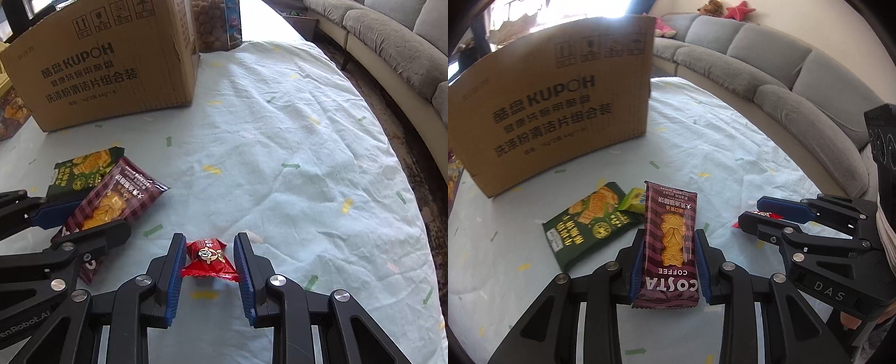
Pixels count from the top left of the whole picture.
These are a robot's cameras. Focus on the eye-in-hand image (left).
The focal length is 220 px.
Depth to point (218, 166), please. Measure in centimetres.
17.7 centimetres

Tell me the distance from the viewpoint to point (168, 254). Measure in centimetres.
9.6 centimetres

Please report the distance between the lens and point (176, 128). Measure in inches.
8.2 inches

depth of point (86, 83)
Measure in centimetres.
18.5 centimetres

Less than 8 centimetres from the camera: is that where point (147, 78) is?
no

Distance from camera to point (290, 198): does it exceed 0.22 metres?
no

